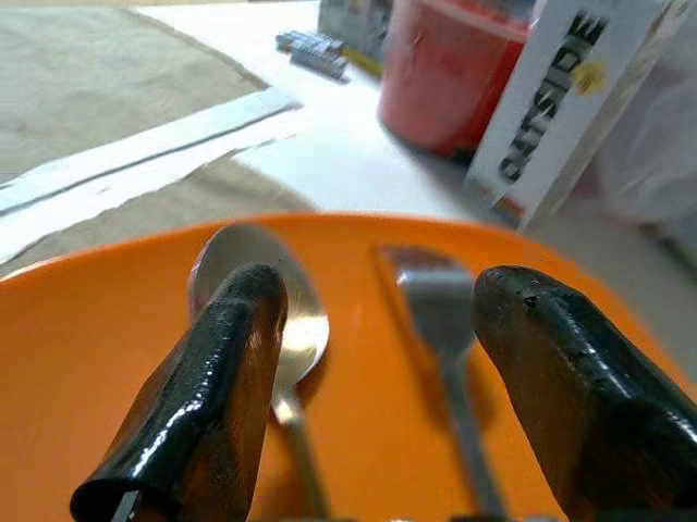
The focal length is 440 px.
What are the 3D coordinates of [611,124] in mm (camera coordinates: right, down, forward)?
(120, -58, 197)

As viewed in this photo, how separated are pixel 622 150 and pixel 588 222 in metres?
0.049

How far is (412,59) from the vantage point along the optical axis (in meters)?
0.252

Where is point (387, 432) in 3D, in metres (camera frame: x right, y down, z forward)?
(0.011, 0.047, 0.117)

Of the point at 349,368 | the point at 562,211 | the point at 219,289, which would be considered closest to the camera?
the point at 219,289

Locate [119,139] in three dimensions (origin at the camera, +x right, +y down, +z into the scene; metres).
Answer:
(-0.104, -0.053, 0.203)

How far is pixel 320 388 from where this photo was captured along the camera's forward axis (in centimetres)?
12.2

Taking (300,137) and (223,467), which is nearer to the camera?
(223,467)

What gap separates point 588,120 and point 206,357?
18.7 cm

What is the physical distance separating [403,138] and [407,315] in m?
0.165

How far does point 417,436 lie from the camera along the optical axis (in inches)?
4.62

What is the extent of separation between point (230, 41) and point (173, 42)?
4.7 centimetres

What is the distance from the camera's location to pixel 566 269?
0.178 metres

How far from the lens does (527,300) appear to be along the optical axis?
0.265ft

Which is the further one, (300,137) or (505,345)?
(300,137)

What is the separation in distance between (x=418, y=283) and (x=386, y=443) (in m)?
0.054

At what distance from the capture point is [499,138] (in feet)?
0.726

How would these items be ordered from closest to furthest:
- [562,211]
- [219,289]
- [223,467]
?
1. [223,467]
2. [219,289]
3. [562,211]

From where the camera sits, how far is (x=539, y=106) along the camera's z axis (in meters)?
0.199

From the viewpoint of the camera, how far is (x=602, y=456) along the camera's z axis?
0.061 m

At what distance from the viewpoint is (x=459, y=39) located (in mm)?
227

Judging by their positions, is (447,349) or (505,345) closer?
(505,345)

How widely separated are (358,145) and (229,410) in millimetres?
220
